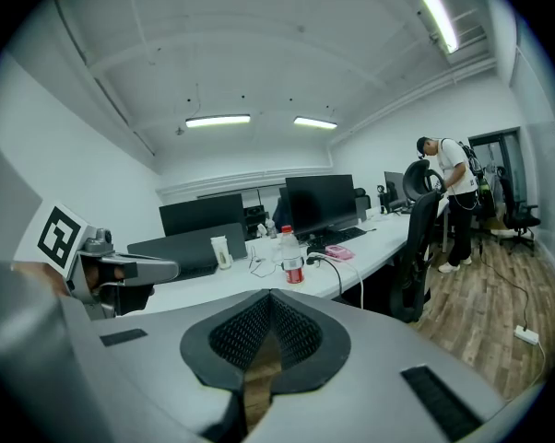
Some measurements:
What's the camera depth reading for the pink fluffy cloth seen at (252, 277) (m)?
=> This image doesn't seem to have a pink fluffy cloth in it.
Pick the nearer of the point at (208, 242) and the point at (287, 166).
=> The point at (208, 242)
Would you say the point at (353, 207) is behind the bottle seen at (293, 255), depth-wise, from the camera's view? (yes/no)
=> Yes
